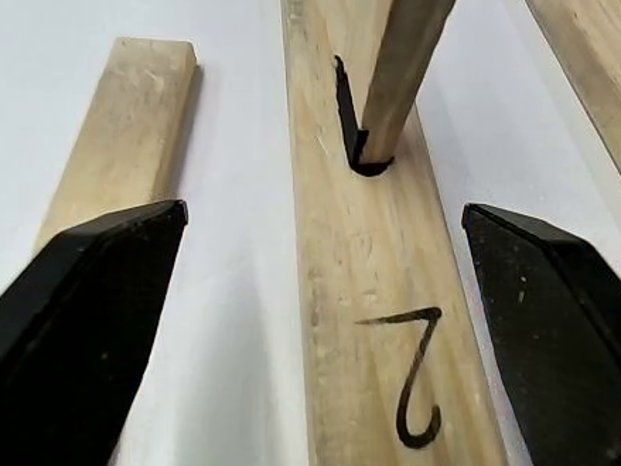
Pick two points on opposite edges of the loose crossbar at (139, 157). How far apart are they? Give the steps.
Physical size ≈ 2.9 cm
Edge pixels: (78, 133), (175, 172)
Size in pixels = √((175 − 78)² + (172 − 133)²) = 105 px
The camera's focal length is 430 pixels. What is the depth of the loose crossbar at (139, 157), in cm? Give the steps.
Distance from the camera = focal length × physical size / size in pixels = 430 × 2.9 / 105 = 11.9 cm
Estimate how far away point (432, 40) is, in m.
0.078
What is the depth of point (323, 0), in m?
0.149
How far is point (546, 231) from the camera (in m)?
0.076
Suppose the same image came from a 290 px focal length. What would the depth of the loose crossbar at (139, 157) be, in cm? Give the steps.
Distance from the camera = focal length × physical size / size in pixels = 290 × 2.9 / 105 = 8.0 cm
